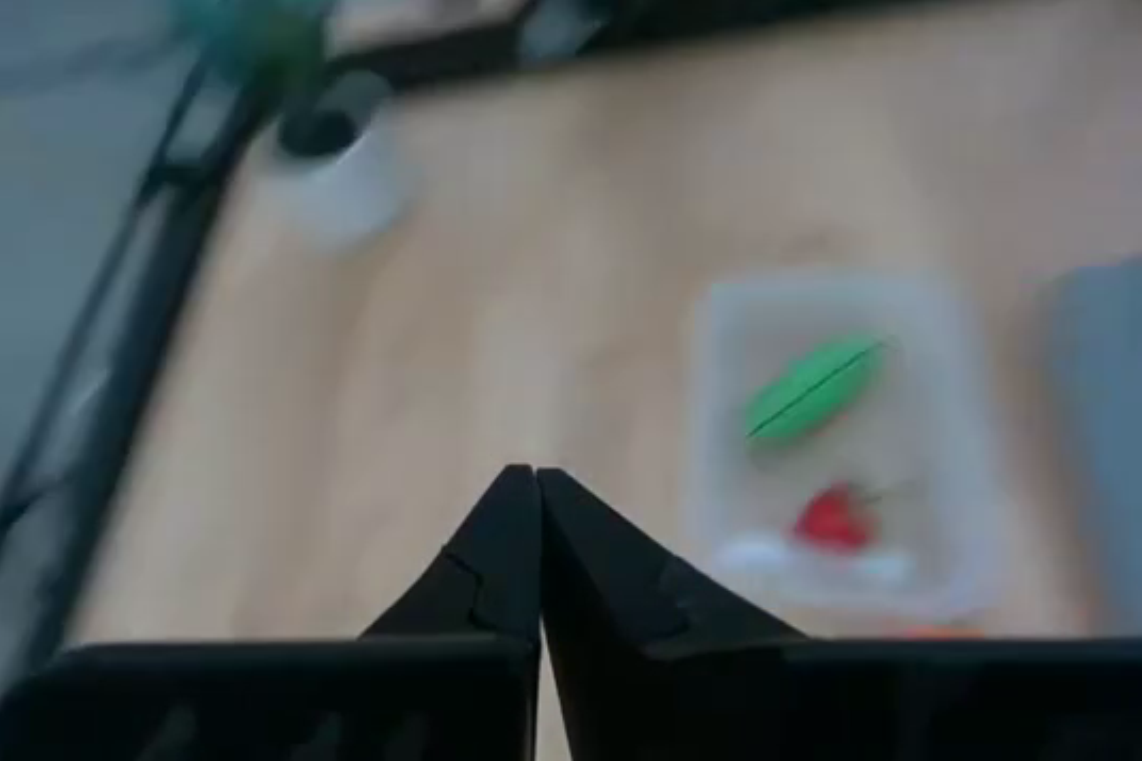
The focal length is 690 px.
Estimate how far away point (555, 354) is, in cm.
43.9
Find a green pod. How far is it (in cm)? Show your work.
Location: (821, 384)
Opposite edges: (748, 435), (880, 341)
Apparent span = sqrt((880 - 748)^2 + (435 - 341)^2) = 162 px
Physical span: about 8.8 cm
Depth = focal length * physical span / apparent span = 690 * 8.8 / 162 = 37.5 cm
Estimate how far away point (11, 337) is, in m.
1.887
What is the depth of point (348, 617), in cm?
38.7
